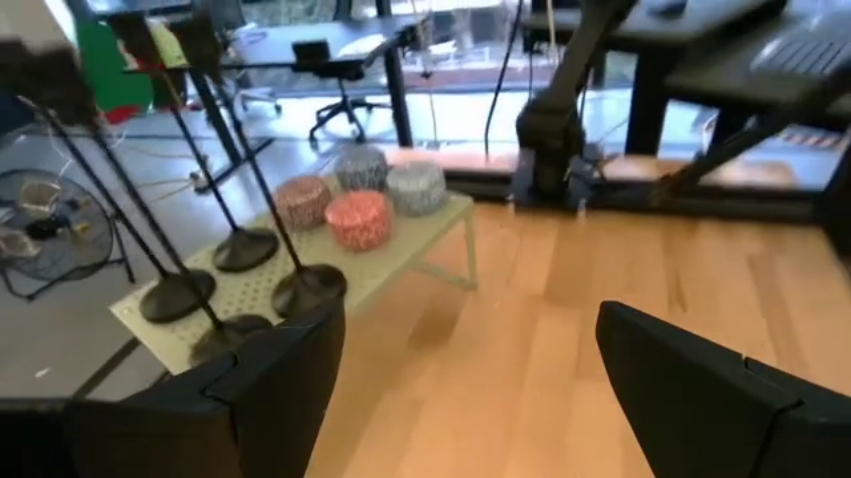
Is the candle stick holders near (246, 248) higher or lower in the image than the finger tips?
higher
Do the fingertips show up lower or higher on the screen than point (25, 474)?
higher
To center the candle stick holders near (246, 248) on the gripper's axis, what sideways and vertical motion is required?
20.1 cm left, 10.2 cm down
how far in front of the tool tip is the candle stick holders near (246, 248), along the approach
approx. 32.0 cm
